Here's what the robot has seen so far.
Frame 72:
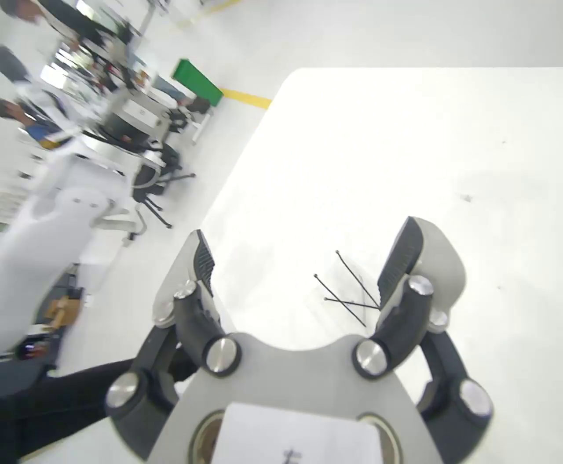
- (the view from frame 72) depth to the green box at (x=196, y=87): 87 inches.
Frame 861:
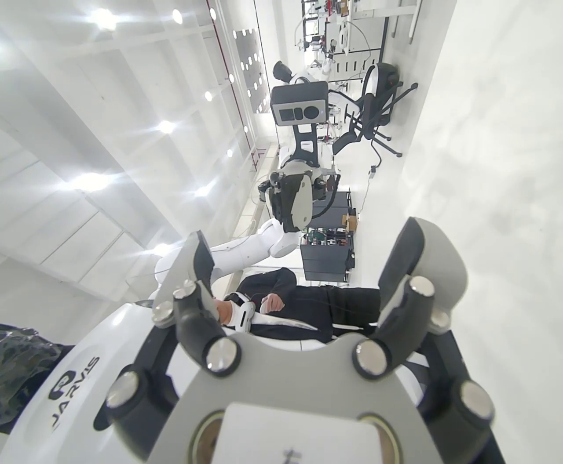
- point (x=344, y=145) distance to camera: 94 inches.
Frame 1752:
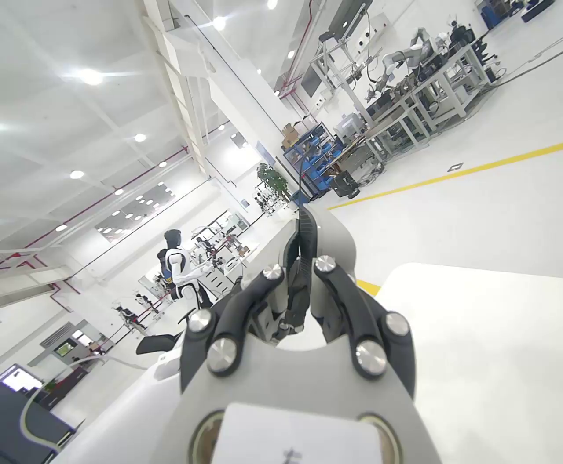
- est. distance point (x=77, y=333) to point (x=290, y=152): 271 inches.
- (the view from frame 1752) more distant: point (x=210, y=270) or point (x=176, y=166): Point (x=176, y=166).
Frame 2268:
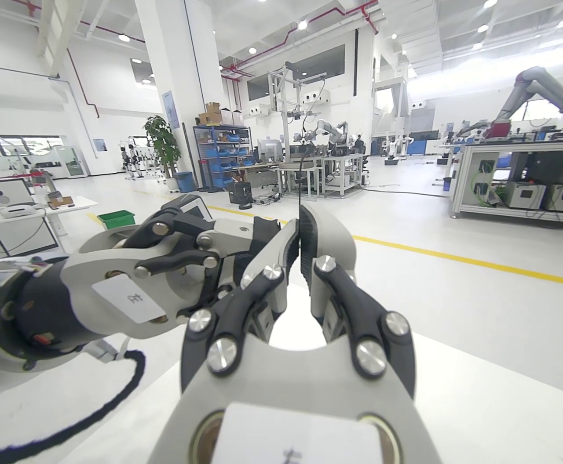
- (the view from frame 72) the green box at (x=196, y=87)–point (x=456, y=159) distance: 108 inches.
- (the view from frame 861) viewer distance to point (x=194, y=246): 4 inches.
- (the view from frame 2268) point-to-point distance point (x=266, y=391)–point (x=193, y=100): 201 inches.
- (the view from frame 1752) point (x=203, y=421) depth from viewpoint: 2 inches.
